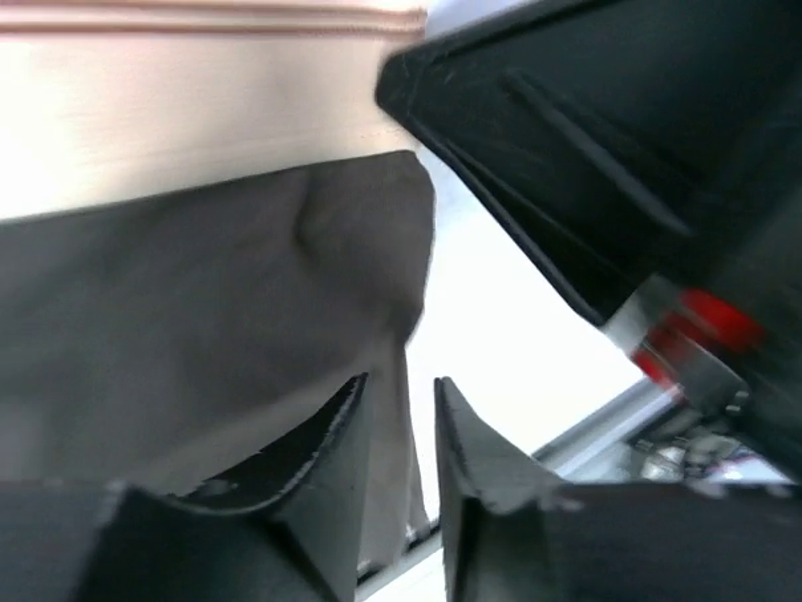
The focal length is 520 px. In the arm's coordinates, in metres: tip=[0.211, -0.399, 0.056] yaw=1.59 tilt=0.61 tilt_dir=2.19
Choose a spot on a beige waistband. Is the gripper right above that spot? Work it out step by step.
Beige waistband: pixel (130, 100)
Going straight down, the gripper lands at: (356, 327)
Error right in the image ≈ -0.050 m
Error up in the image ≈ 0.076 m
Image right, in the arm's axes = (cos(yaw), sin(yaw)) = (cos(1.59), sin(1.59)) = (-0.019, 1.000)
Image up, in the arm's axes = (-sin(yaw), cos(yaw)) = (-1.000, -0.019)
Move = error right · image right + error up · image up = -0.050 · (-0.019, 1.000) + 0.076 · (-1.000, -0.019) = (-0.075, -0.051) m
New position = tip + move = (0.211, -0.399) + (-0.075, -0.051) = (0.136, -0.450) m
Distance to move = √((-0.075)² + (-0.051)²) = 0.091 m
Lined up (within 0.02 m)? 0.091 ≥ 0.02, so no
